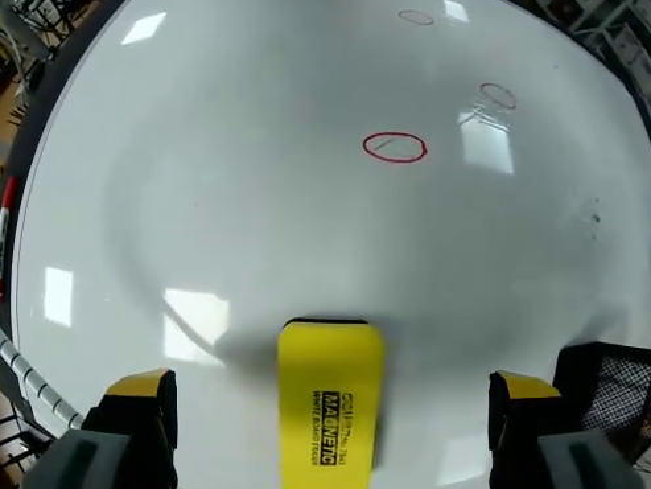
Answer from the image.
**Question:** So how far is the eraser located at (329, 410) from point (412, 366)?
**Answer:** roughly 5.8 cm

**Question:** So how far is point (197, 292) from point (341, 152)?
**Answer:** roughly 11.9 cm

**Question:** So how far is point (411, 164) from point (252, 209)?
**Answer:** roughly 10.0 cm

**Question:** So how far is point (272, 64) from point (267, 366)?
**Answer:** roughly 20.4 cm

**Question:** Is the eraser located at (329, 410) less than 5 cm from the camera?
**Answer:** no

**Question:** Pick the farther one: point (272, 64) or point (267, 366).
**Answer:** point (272, 64)

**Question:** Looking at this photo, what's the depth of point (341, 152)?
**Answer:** roughly 16.2 cm

